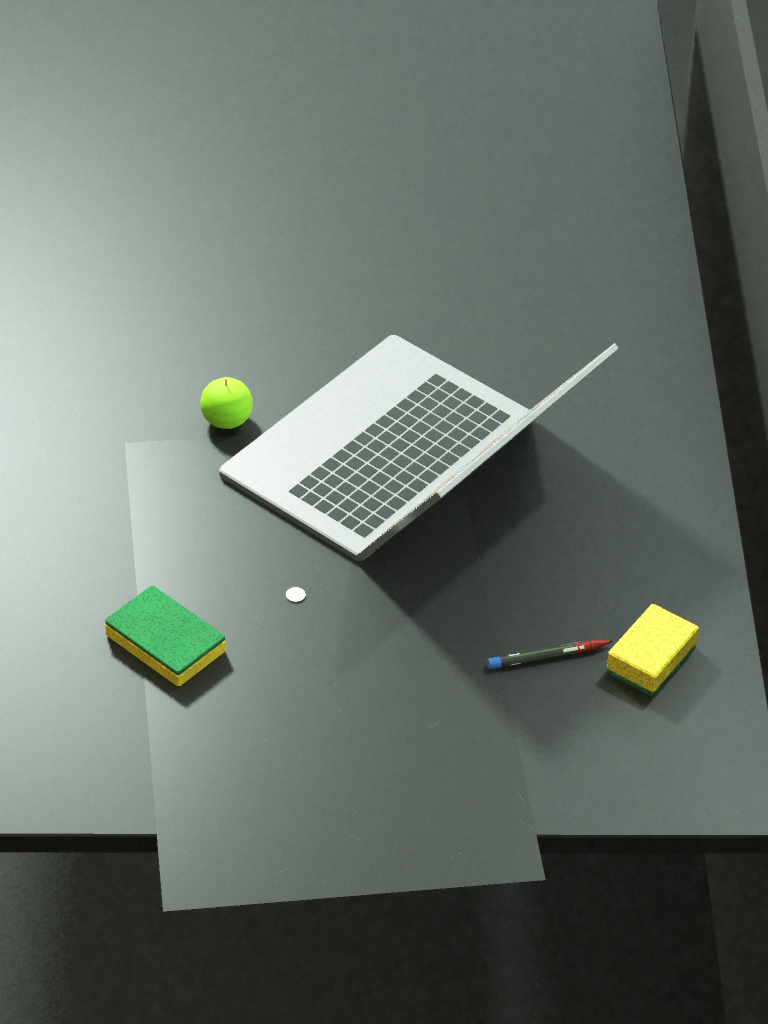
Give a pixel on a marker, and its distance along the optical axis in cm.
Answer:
[545, 653], 290.0 cm

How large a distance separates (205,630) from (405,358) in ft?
1.649

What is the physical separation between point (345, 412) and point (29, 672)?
517 millimetres

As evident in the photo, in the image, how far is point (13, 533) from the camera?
302.2 centimetres

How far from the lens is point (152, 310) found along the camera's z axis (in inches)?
129.83

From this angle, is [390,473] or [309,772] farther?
[390,473]

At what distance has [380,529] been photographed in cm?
302.4

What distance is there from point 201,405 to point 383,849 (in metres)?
0.649

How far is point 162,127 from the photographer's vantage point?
11.675ft

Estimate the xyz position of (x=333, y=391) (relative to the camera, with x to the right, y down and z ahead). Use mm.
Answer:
(-59, -140, 3184)

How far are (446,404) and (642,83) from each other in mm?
714

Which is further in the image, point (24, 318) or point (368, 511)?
point (24, 318)

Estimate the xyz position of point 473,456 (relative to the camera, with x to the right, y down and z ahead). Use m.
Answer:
(0.102, -0.063, 3.111)

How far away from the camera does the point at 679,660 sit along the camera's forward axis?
2.897 metres

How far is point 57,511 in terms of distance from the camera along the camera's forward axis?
304.9 cm

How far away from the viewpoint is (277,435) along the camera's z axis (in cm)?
312.8

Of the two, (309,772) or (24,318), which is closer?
(309,772)

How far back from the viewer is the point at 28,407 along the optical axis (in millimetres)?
3169
